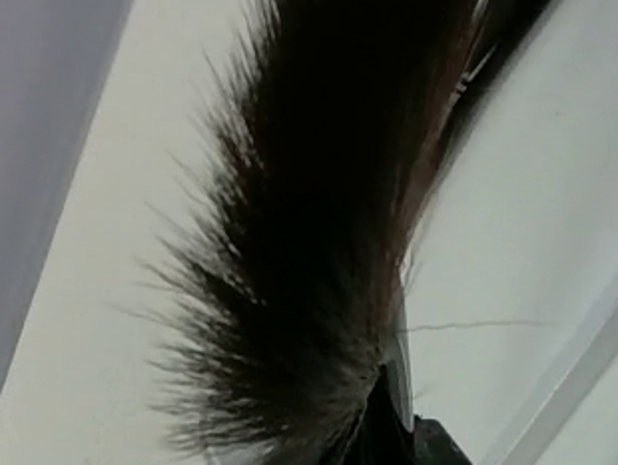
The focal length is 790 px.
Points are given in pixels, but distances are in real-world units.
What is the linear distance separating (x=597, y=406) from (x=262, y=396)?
16.1 centimetres

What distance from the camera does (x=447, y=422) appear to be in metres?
0.269

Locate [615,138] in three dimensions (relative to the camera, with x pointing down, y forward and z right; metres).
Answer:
(-0.027, 0.226, 0.089)

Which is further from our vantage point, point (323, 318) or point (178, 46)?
point (178, 46)

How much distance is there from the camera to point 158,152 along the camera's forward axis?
1.244 feet

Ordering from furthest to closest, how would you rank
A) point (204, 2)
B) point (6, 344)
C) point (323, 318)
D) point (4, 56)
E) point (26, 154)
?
point (6, 344), point (26, 154), point (4, 56), point (204, 2), point (323, 318)

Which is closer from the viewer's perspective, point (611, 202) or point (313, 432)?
point (313, 432)

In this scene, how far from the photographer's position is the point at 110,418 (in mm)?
420

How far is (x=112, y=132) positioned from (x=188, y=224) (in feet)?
0.230

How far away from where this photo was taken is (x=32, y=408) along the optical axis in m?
0.477

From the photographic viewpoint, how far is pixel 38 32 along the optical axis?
1.332ft

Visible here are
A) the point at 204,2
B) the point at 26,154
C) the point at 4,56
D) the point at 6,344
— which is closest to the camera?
the point at 204,2

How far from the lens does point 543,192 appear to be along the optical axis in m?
0.242

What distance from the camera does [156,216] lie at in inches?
15.05

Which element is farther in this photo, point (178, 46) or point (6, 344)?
point (6, 344)

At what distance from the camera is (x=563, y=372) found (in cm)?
23.9

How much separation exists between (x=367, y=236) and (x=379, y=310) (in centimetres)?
1.1

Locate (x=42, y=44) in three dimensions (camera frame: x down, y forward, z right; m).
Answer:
(-0.091, 0.411, -0.131)

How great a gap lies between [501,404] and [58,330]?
0.284 m

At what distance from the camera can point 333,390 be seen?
0.350ft

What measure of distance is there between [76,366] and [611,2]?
334 millimetres

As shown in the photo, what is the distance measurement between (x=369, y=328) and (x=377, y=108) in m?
0.030

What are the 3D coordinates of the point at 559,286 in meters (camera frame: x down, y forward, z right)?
(0.017, 0.239, 0.078)
